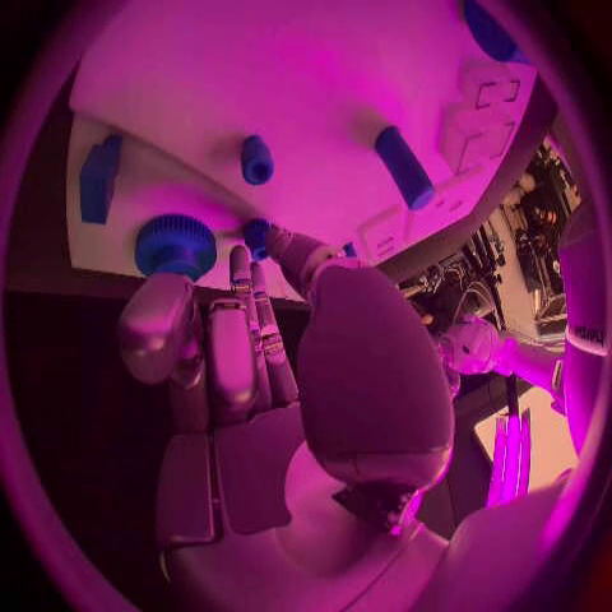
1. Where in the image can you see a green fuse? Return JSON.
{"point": null}
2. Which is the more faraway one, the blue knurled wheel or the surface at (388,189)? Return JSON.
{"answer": "surface at (388,189)"}
